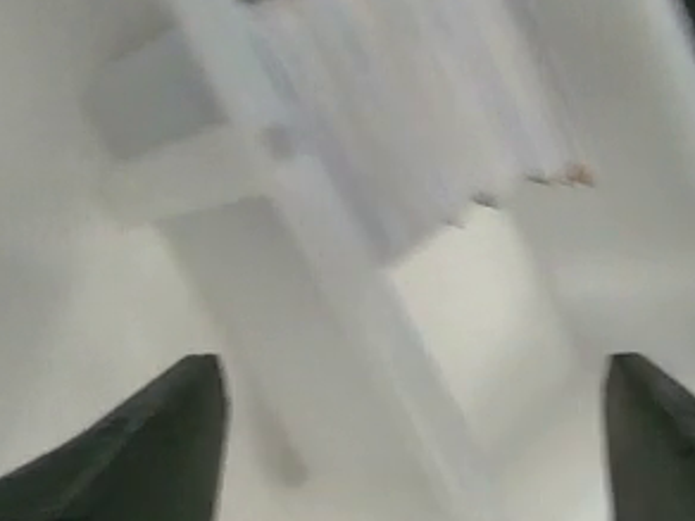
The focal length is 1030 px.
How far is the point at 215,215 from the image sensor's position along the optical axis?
0.248 m

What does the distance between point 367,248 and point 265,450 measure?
0.093 meters

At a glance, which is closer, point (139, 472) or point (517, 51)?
point (139, 472)

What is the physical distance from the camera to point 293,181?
0.180m

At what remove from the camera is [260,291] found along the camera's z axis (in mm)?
241

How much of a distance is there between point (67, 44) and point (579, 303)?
16.7cm

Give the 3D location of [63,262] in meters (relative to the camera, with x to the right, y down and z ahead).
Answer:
(-0.063, 0.001, 0.236)

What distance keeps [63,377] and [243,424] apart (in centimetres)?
4.7

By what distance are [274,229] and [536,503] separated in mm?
141

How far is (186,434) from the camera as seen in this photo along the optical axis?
123mm

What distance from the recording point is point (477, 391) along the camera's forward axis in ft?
0.978

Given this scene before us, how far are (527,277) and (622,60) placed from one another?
8.4 centimetres

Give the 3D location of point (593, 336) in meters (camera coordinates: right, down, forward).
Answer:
(0.077, 0.024, 0.315)

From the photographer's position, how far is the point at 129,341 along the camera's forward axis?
0.243 metres

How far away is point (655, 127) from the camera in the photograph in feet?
0.836

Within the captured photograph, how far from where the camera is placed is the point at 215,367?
0.139 metres

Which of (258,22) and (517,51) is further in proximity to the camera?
(517,51)

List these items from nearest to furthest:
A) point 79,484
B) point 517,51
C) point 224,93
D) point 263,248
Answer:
point 79,484, point 224,93, point 517,51, point 263,248

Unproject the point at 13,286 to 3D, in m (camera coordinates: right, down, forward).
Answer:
(-0.072, 0.006, 0.230)

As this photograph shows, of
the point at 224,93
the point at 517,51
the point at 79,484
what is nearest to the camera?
the point at 79,484

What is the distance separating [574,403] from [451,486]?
134mm

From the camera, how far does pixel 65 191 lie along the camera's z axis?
23.8cm

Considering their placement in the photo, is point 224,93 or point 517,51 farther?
point 517,51
